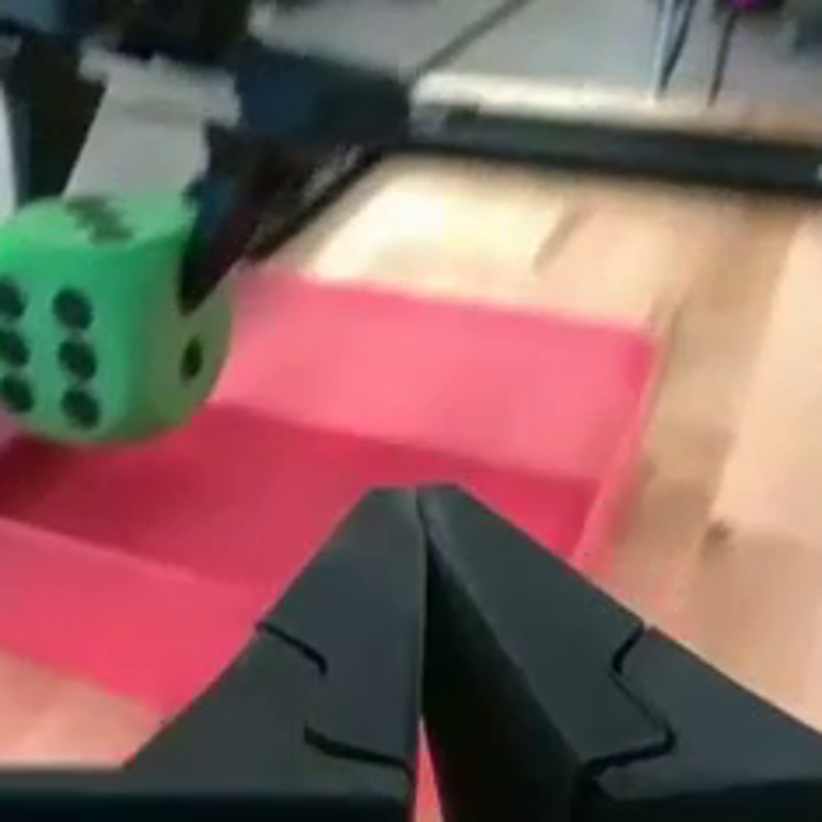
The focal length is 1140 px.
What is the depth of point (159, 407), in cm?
41.4
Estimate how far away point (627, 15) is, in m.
3.897
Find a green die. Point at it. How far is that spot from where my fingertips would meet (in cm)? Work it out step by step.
Where the fingertips would meet: at (419, 527), depth: about 11.0 cm
Green die: at (99, 358), depth: about 40.0 cm
Ahead = object depth - fingertip depth = 40.0 - 11.0 = 29.0 cm
Right of the fingertips: about -8.6 cm
Down from the fingertips: about -0.9 cm
Straight-line distance = sqrt(ahead^2 + right^2 + down^2) = sqrt(29.0^2 + (-8.6)^2 + (-0.9)^2) = 30.3 cm
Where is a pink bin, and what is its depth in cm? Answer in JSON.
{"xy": [106, 561], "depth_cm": 33.7}
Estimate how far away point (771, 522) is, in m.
0.427
